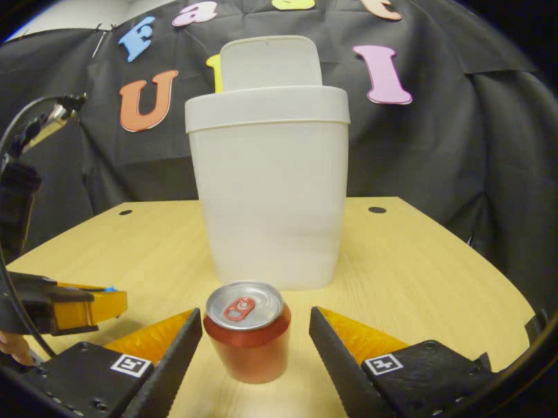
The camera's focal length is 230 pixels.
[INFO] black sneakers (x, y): not in frame
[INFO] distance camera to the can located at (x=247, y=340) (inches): 5
